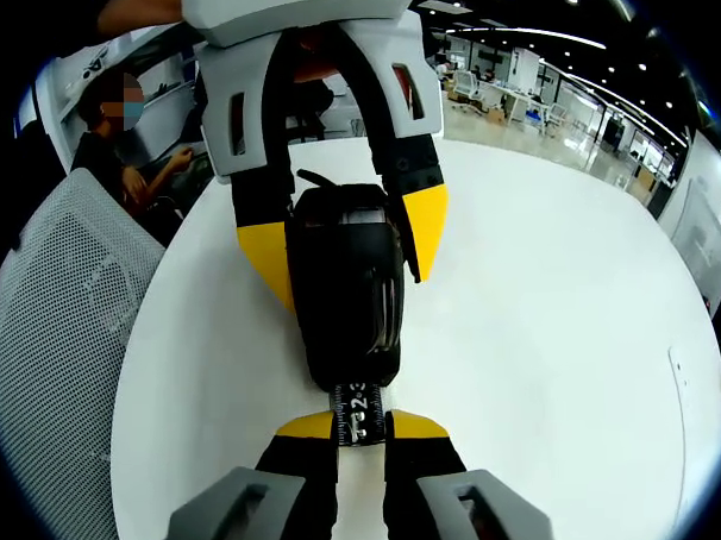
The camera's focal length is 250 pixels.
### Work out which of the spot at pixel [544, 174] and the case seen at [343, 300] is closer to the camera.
the case seen at [343, 300]

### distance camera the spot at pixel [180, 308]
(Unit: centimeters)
17.5cm

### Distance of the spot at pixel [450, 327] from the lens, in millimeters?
159mm

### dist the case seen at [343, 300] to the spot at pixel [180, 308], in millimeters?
167mm

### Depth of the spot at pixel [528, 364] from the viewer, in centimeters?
13.6cm

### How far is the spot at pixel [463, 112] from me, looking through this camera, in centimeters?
289.9cm

